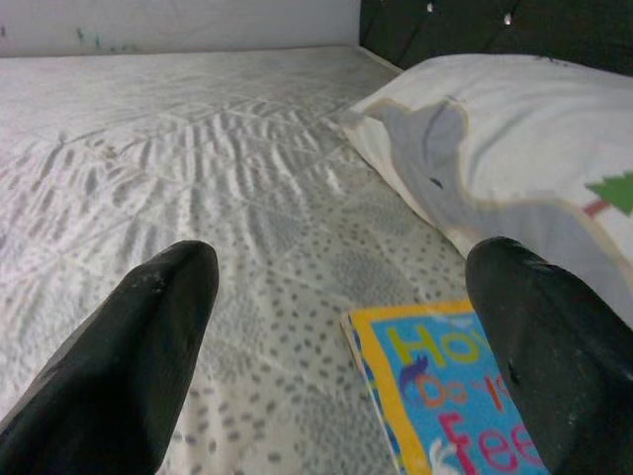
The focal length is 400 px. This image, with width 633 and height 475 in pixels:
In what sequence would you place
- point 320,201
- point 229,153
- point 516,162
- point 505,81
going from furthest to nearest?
point 229,153 → point 320,201 → point 505,81 → point 516,162

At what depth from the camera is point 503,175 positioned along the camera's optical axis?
370 mm

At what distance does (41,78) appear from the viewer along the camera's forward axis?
37.21 inches

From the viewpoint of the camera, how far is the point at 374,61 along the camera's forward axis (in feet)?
3.731

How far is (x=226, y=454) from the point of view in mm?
267

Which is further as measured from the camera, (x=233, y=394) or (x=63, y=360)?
(x=233, y=394)

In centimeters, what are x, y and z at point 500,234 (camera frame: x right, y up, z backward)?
(16.2, 0.3, -35.7)

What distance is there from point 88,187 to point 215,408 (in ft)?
1.310

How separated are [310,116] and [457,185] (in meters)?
0.452

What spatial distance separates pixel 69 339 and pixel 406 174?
0.472 metres

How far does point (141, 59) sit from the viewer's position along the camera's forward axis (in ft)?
3.672

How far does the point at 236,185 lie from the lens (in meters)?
0.564

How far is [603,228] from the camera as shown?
0.967ft

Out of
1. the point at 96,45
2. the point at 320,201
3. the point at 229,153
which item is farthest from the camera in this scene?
the point at 96,45

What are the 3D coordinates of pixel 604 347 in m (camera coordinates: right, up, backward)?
(0.043, -0.017, -0.060)

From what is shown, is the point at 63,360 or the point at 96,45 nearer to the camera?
the point at 63,360

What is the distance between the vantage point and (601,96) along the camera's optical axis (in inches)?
14.61

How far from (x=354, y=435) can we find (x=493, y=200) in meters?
0.236

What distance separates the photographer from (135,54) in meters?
1.162

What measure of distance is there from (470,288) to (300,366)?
0.246m

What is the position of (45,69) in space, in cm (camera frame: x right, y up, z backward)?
(-69.2, 42.2, -101.0)

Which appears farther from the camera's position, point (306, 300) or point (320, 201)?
point (320, 201)

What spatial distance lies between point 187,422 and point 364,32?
4.135ft
